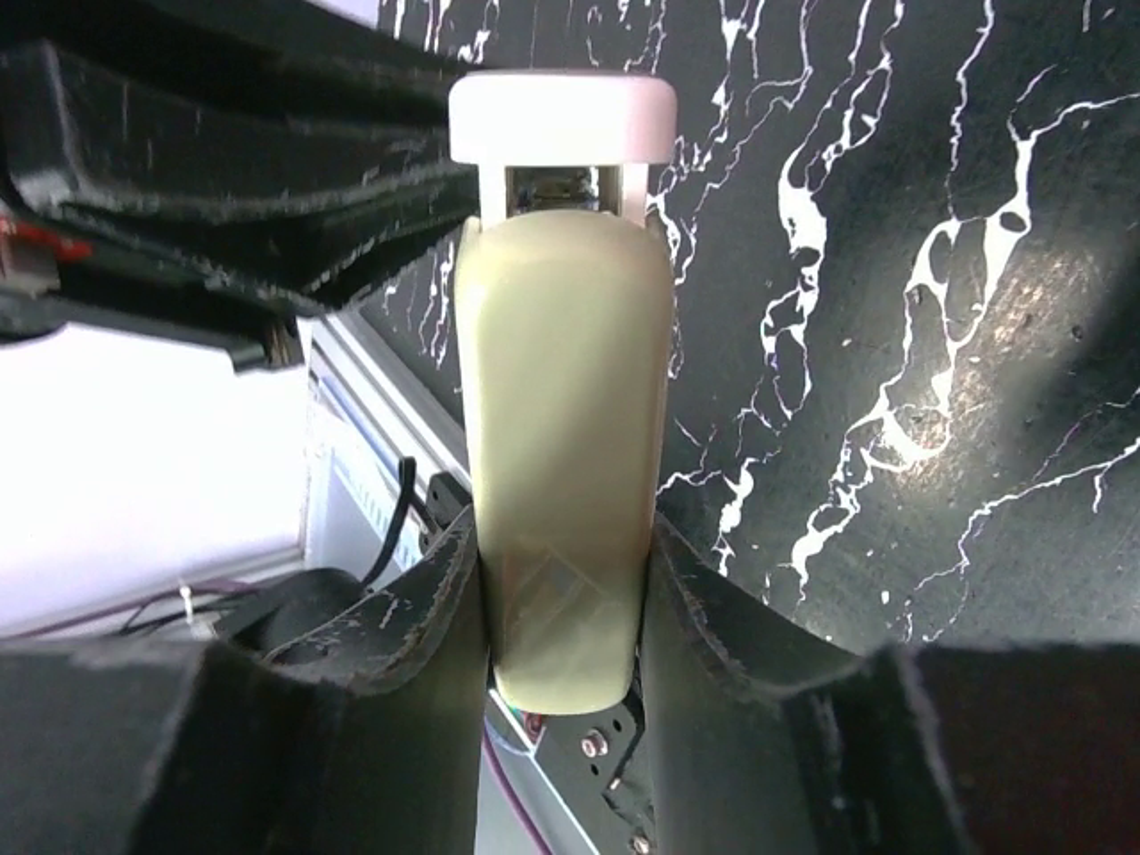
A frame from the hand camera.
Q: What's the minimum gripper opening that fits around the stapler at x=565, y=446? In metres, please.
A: 0.027 m
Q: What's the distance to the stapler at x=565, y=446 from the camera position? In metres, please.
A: 0.097 m
